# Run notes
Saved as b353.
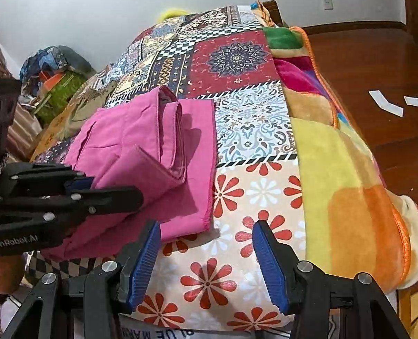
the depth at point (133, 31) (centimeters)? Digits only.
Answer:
142.3
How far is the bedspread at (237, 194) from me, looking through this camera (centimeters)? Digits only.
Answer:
18.2
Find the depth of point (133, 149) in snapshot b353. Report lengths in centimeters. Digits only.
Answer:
14.3
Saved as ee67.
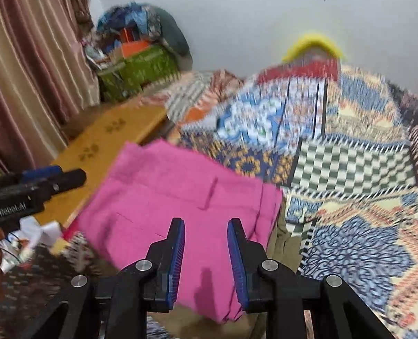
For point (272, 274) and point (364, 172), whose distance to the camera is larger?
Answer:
point (364, 172)
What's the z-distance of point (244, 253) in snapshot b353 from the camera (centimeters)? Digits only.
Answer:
14.9
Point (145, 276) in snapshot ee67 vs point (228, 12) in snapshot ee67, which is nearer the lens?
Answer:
point (145, 276) in snapshot ee67
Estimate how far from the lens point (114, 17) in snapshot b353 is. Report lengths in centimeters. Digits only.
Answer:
128.7
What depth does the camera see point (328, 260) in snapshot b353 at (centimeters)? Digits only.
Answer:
12.6
